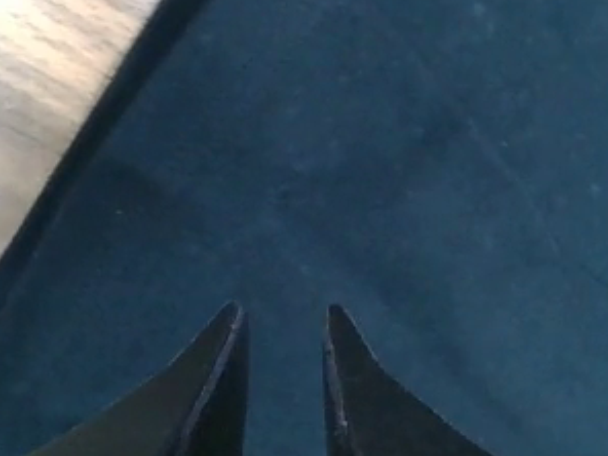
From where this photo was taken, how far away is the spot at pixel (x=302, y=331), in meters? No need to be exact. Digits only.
0.20
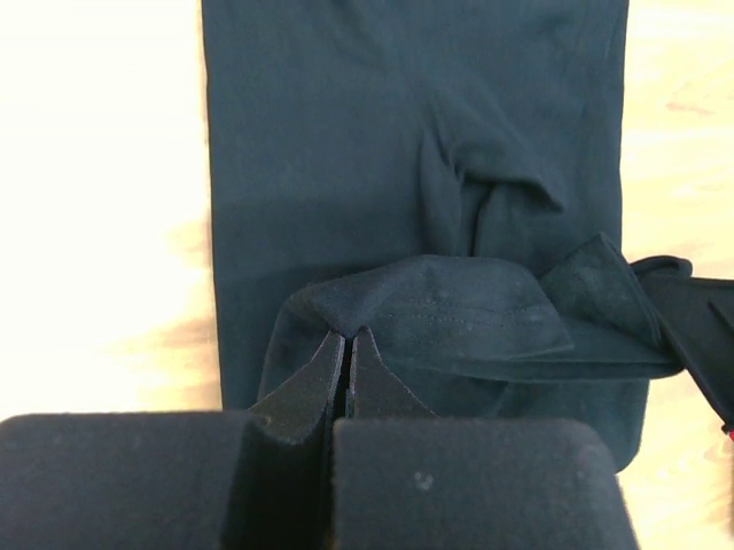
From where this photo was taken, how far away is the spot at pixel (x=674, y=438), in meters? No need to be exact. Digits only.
0.33
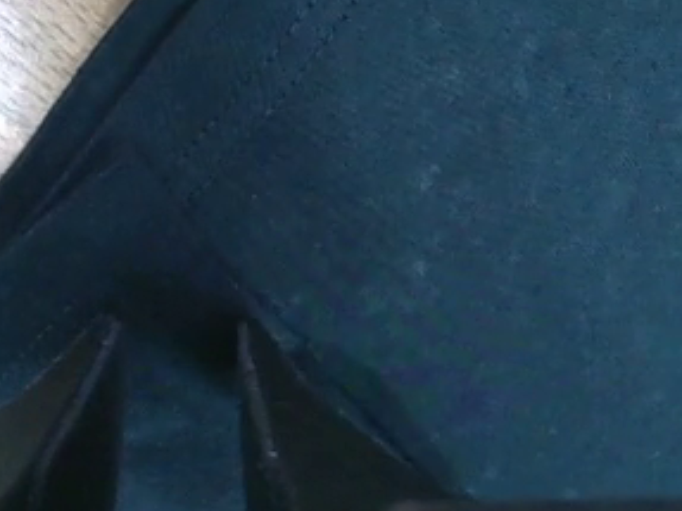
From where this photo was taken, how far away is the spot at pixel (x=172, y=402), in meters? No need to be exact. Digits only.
0.16
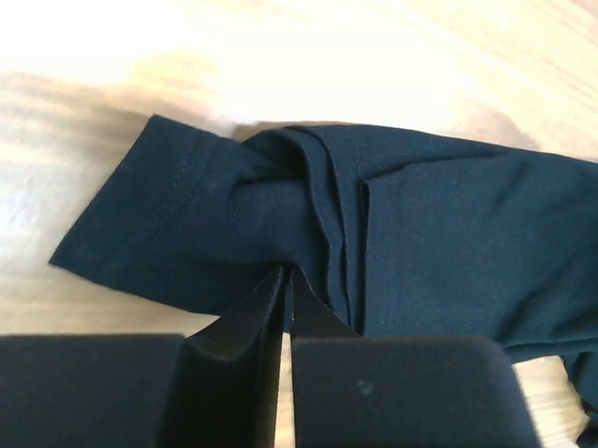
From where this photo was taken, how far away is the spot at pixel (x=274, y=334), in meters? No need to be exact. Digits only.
0.11
